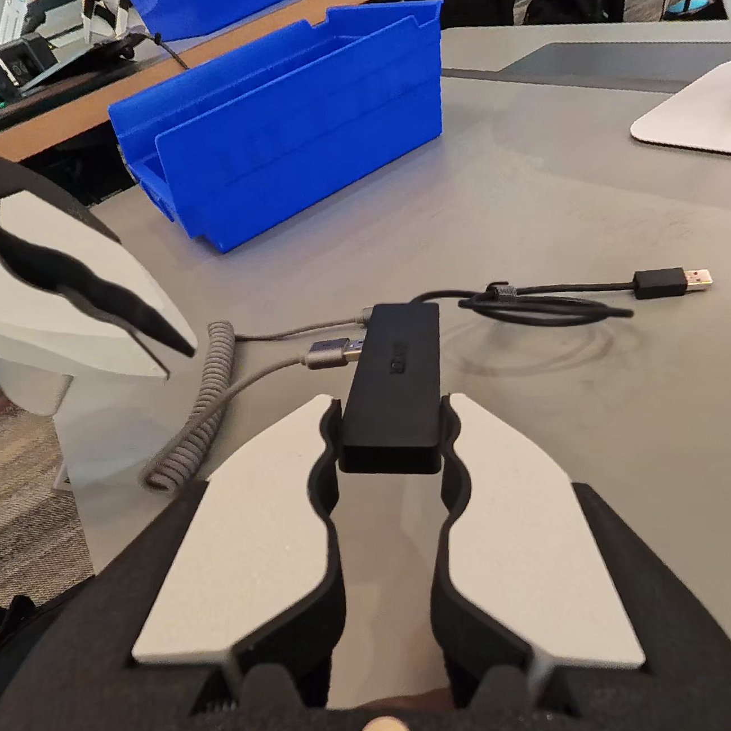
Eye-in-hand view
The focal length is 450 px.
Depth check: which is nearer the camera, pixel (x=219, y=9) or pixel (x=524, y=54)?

pixel (x=524, y=54)

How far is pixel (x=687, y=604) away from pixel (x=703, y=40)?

646 mm

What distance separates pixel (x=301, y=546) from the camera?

75 mm

